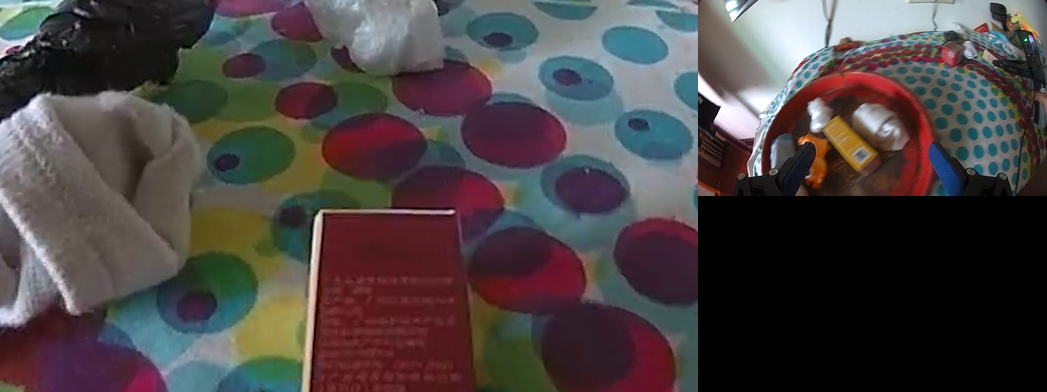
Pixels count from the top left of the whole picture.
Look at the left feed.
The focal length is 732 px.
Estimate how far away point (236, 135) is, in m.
0.21
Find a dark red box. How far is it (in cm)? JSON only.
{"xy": [388, 356], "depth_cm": 11.3}
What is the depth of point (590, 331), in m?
0.16
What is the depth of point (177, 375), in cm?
15.3
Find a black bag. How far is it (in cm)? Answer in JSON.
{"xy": [91, 59], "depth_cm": 17.7}
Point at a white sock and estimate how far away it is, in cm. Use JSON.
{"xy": [66, 212], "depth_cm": 13.7}
